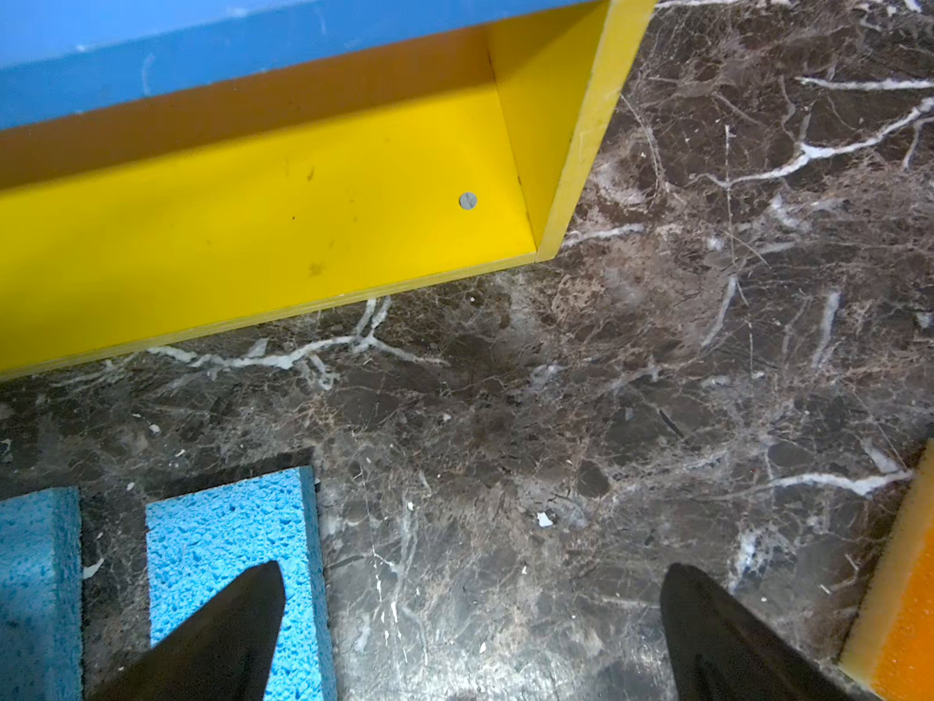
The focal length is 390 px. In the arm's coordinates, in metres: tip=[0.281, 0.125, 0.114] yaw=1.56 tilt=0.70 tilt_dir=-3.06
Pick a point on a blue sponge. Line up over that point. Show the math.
Blue sponge: at (9, 582)
Going straight down, the gripper lands at: (481, 522)
Error right in the picture ≈ -0.225 m
Error up in the picture ≈ -0.023 m
Picture right, in the arm's axes = (cos(yaw), sin(yaw)) = (cos(1.56), sin(1.56)) = (0.011, 1.000)
Picture up, in the arm's axes = (-sin(yaw), cos(yaw)) = (-1.000, 0.011)
Move = error right × picture right + error up × picture up = -0.225 × (0.011, 1.000) + (-0.023) × (-1.000, 0.011) = (0.021, -0.225) m
Goal = tip + move = (0.281, 0.125) + (0.021, -0.225) = (0.302, -0.100) m
Distance to move = √(0.021² + (-0.225)²) = 0.226 m
Lined up already (within 0.02 m)? 0.226 ≥ 0.02, so no
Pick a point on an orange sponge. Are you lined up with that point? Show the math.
Orange sponge: at (931, 663)
Going straight down, the gripper lands at: (481, 522)
Error right in the picture ≈ 0.186 m
Error up in the picture ≈ -0.048 m
Picture right, in the arm's axes = (cos(yaw), sin(yaw)) = (cos(1.56), sin(1.56)) = (0.011, 1.000)
Picture up, in the arm's axes = (-sin(yaw), cos(yaw)) = (-1.000, 0.011)
Move = error right × picture right + error up × picture up = 0.186 × (0.011, 1.000) + (-0.048) × (-1.000, 0.011) = (0.050, 0.185) m
Goal = tip + move = (0.281, 0.125) + (0.050, 0.185) = (0.331, 0.310) m
Distance to move = √(0.050² + 0.185²) = 0.192 m
Lined up (within 0.02 m)? 0.192 ≥ 0.02, so no
